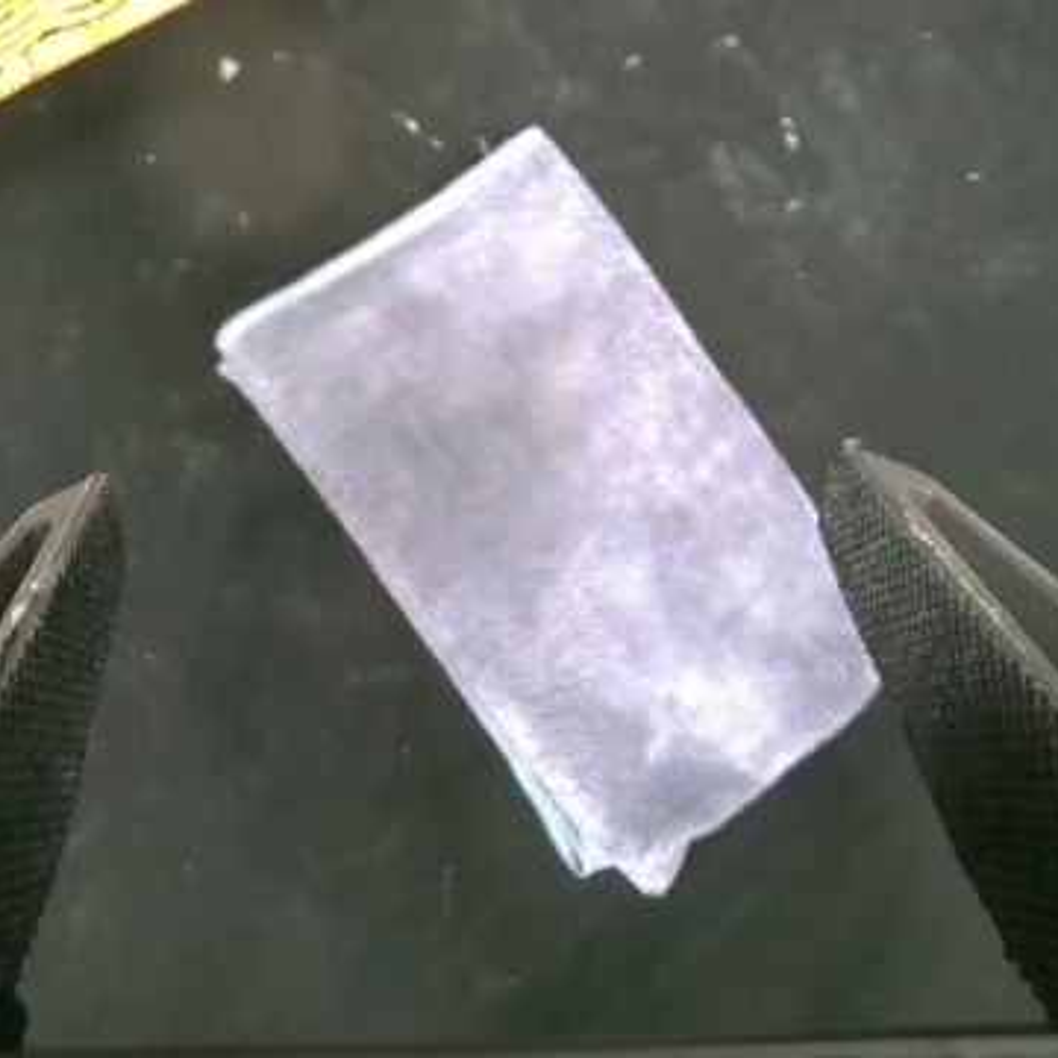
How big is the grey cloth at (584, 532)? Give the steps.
Actual size ≈ 17.9 cm
Opposite edges: (377, 236), (763, 788)
Apparent size = √((763 − 377)² + (788 − 236)²) = 674 px
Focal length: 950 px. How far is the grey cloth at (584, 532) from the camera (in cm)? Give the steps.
Distance = focal length × actual size / apparent size = 950 × 17.9 / 674 = 25.2 cm
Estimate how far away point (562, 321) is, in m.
0.262
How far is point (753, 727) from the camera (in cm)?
24.3
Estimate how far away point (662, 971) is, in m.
0.237
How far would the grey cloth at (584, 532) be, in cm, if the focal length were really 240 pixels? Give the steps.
Distance = focal length × actual size / apparent size = 240 × 17.9 / 674 = 6.4 cm
